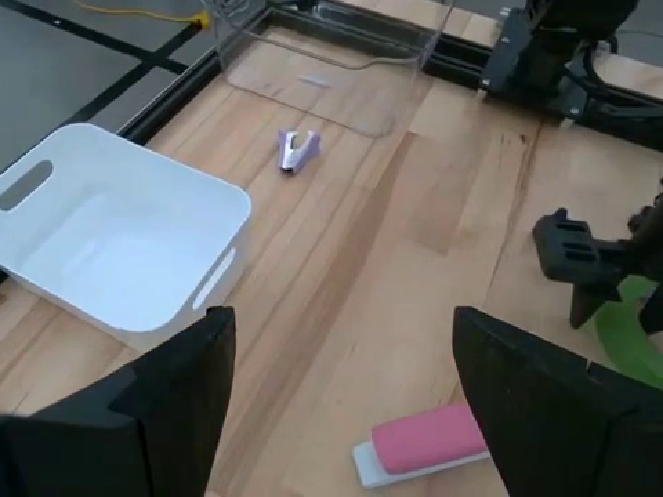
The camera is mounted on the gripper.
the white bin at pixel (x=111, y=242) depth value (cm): 40.5
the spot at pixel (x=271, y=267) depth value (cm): 41.1
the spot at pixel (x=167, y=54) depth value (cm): 198.1
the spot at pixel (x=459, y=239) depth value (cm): 44.9
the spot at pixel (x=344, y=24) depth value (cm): 63.0
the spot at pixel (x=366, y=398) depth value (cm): 35.2
